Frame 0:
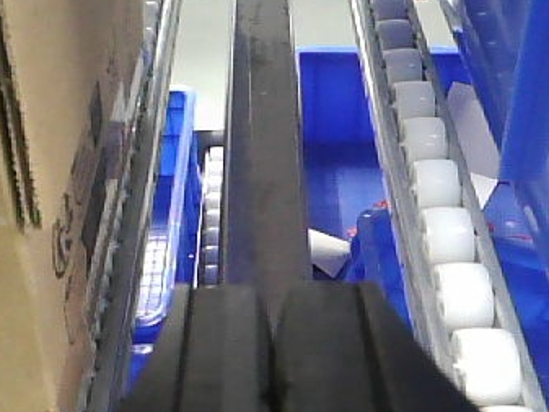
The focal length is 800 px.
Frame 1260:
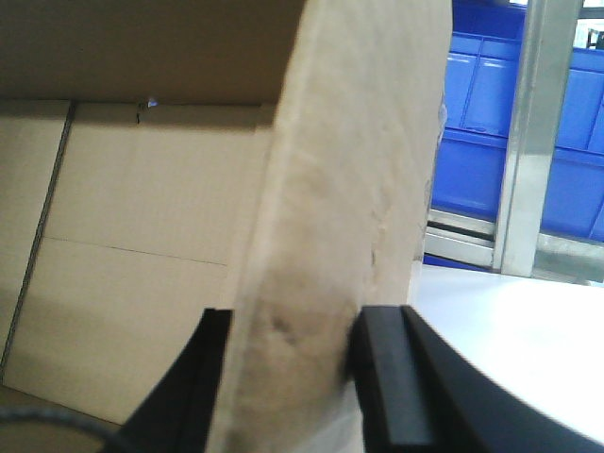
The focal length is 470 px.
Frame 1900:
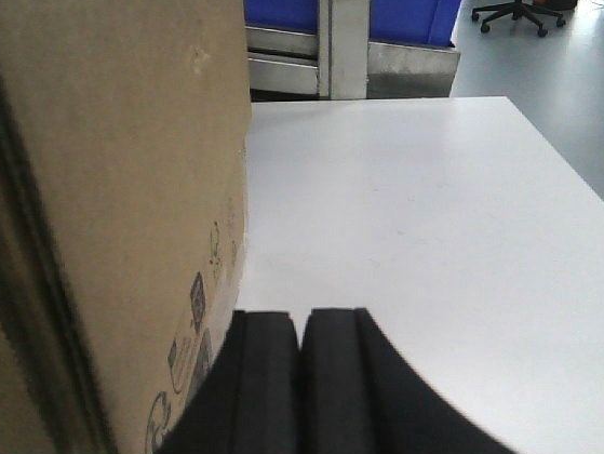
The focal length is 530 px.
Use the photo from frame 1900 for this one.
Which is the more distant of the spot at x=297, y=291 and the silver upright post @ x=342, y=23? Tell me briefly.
Looks like the silver upright post @ x=342, y=23.

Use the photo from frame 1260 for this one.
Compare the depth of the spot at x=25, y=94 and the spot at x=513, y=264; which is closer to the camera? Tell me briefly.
Looks like the spot at x=25, y=94.

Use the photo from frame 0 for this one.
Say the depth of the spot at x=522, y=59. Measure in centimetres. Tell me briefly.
34.2 cm.

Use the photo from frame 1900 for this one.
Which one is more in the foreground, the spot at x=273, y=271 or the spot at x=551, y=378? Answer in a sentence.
The spot at x=551, y=378 is closest.

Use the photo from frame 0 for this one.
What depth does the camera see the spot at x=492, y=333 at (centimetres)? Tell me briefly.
About 33.6 cm.

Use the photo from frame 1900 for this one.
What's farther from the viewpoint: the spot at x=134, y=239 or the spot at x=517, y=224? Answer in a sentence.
The spot at x=517, y=224 is more distant.

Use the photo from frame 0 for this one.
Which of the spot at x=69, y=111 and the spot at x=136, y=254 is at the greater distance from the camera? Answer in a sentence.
The spot at x=136, y=254 sits farther back.

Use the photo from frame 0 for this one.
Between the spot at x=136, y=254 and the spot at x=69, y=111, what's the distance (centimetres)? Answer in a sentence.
I'd say 12.6 cm.

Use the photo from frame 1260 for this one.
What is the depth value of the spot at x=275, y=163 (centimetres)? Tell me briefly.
Around 7.9 cm.

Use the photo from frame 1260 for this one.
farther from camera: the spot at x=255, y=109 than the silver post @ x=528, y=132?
No

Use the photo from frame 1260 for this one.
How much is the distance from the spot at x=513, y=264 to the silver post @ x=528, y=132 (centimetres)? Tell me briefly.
About 22.5 cm apart.

